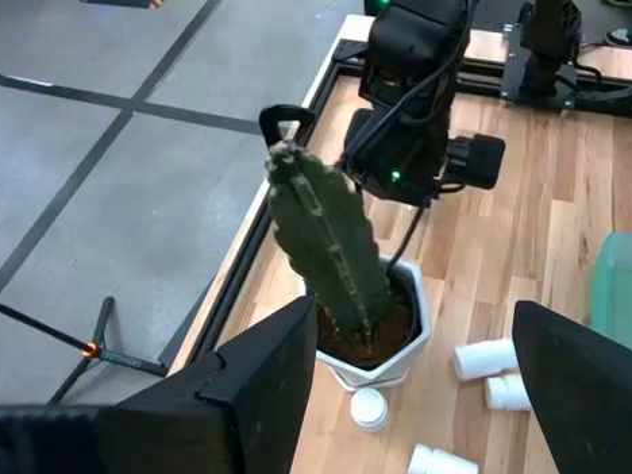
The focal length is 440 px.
Suppose each object is pasted where the other one was. Is the tall green cactus now to the right or left of the white bottle located at x=482, y=358?
(A) right
(B) left
-> A
Suppose a coordinate system puts the tall green cactus at a lower x than the white bottle located at x=482, y=358. Toward which image side, right or left, does x increase?
(A) right
(B) left
-> A
